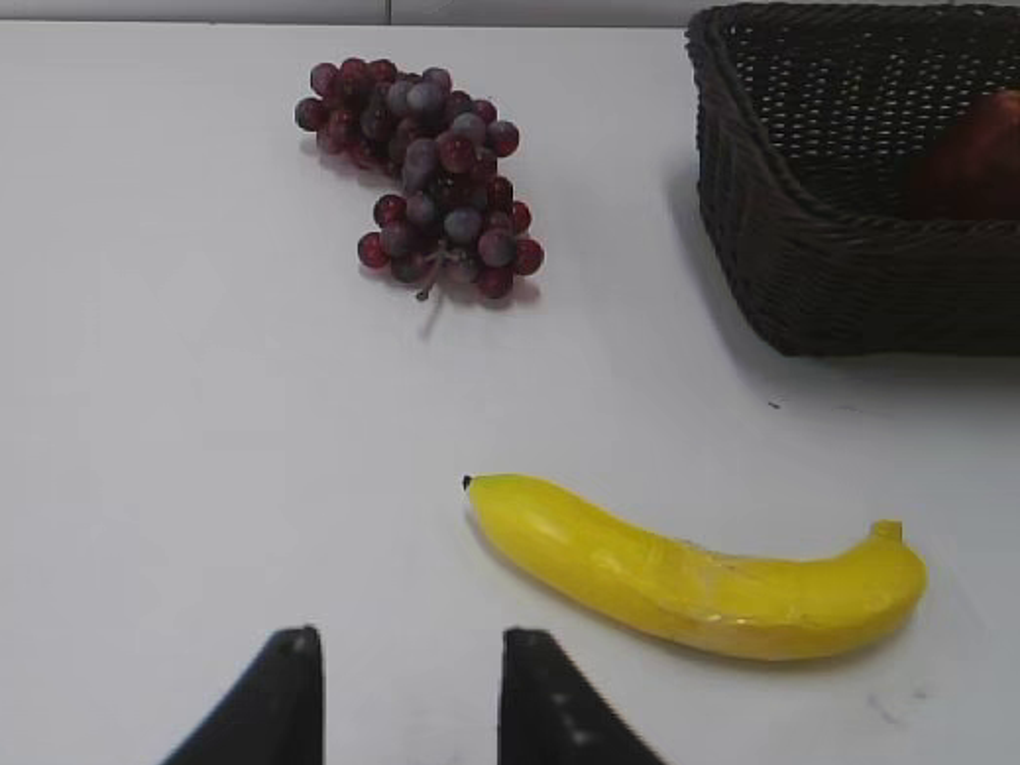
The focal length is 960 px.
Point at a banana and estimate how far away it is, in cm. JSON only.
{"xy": [704, 579], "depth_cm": 32.9}
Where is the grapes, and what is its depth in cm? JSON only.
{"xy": [429, 176], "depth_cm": 43.6}
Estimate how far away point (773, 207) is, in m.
0.385
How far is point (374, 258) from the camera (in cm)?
44.7
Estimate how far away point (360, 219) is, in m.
0.487
